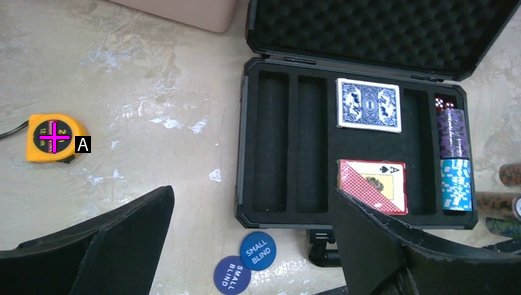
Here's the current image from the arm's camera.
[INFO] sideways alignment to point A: 0.235 m left
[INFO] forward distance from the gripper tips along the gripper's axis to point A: 0.132 m
